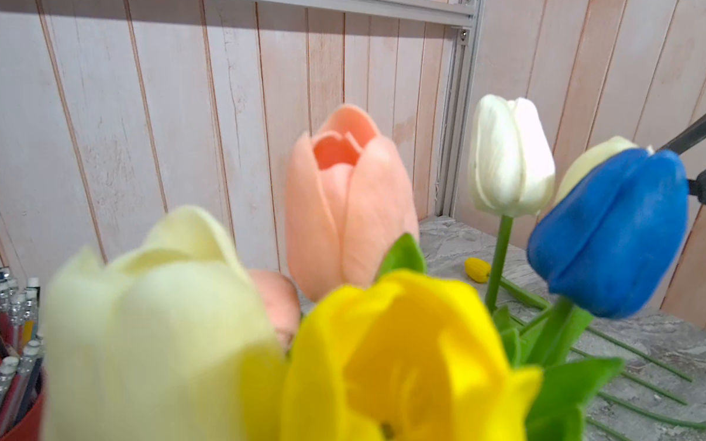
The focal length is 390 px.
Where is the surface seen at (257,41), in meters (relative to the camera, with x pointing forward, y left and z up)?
(0.489, 0.111, 0.201)

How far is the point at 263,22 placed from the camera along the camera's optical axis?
1.594 feet

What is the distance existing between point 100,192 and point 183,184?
0.254 feet

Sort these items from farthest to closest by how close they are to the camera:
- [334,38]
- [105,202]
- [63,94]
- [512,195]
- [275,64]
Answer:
1. [334,38]
2. [275,64]
3. [105,202]
4. [63,94]
5. [512,195]

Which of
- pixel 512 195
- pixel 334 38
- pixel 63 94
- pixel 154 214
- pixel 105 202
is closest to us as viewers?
pixel 512 195

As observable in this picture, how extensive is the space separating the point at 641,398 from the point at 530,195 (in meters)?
0.427

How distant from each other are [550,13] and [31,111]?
0.685 m

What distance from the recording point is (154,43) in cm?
42.3

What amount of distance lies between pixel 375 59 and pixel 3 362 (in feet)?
1.750

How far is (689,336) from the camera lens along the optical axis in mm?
491

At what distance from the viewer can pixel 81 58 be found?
0.390 meters

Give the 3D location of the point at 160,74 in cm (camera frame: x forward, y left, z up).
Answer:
(43.5, 19.4, 14.1)

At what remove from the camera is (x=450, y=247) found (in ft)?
2.278

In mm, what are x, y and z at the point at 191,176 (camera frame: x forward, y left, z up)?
(484, 183, 48)

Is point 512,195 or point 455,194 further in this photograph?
point 455,194

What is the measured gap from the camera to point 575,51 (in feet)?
1.959

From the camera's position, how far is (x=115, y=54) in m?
0.406

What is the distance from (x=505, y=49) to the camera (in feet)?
2.225

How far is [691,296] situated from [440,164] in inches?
19.06

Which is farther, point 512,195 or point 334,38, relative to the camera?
point 334,38

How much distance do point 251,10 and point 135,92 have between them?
0.505 feet

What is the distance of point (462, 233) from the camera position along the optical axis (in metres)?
0.743

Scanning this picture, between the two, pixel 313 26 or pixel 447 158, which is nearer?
pixel 313 26
